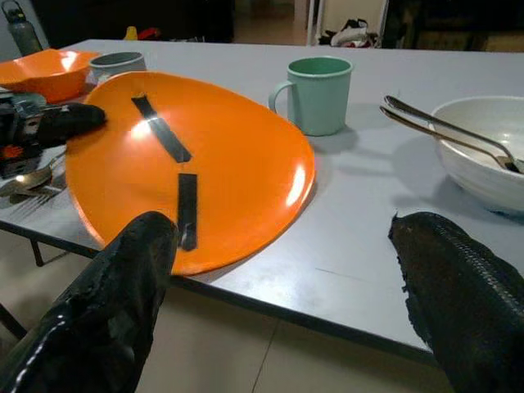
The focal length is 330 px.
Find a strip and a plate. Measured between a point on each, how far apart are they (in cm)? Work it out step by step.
Strip: at (173, 146), depth ~ 33.8 cm
Plate: at (251, 163), depth ~ 34.3 cm
Offset across the image ~ 8.1 cm
Depth offset = 34.3 - 33.8 = 0.5 cm
Straight-line distance = sqrt(offset across the image**2 + depth offset**2) = sqrt(8.1**2 + 0.5**2) = 8.1 cm
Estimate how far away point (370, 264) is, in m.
0.257
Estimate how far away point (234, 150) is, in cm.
35.1
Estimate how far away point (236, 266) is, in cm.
26.4
